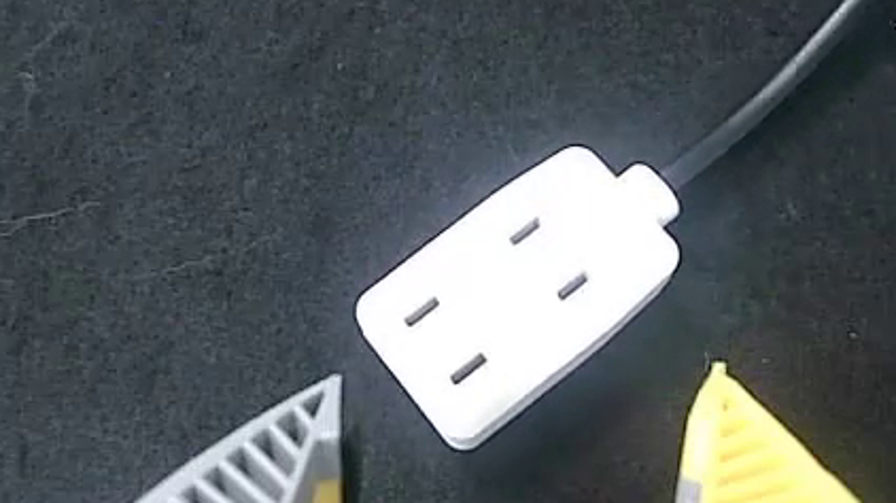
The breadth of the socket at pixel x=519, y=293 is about 0.030 m.
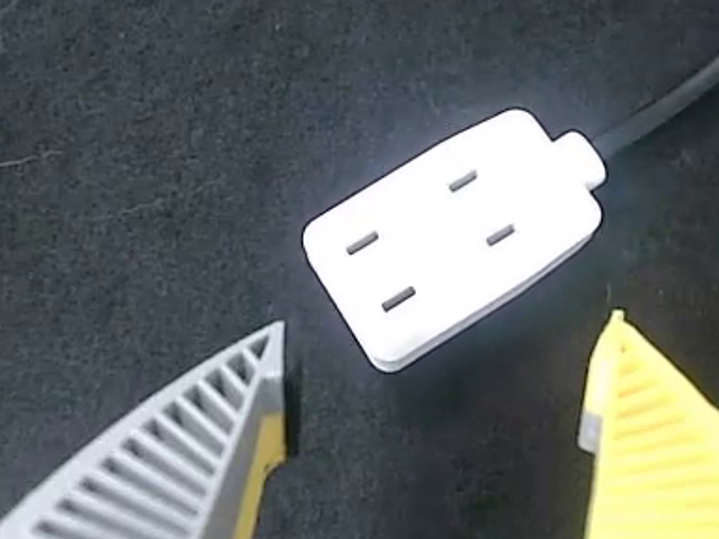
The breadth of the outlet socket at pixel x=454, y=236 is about 0.030 m.
